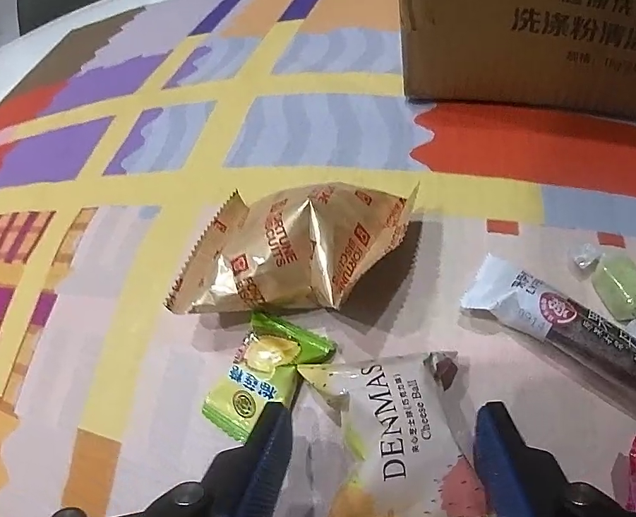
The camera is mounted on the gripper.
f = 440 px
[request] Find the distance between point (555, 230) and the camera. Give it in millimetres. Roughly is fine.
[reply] 164
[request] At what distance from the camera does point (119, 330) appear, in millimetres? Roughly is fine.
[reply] 176
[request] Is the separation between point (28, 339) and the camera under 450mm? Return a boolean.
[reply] true
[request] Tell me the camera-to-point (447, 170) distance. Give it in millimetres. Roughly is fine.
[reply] 193
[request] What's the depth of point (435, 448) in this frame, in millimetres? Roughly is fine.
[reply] 103
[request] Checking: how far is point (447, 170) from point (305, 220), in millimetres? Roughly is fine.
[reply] 90
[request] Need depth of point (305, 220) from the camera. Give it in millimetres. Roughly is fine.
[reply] 136
